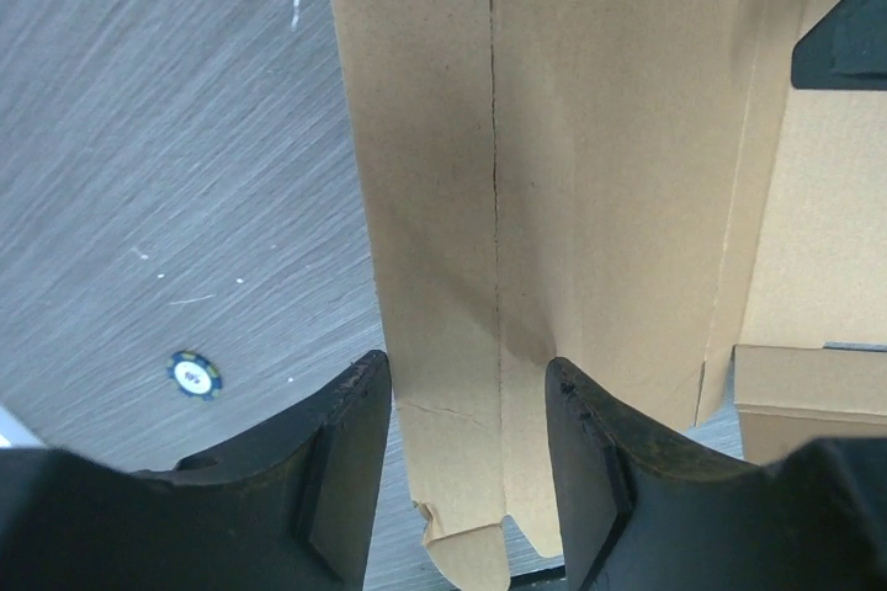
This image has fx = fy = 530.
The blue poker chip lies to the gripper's left.
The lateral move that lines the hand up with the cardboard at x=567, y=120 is 27 mm right.
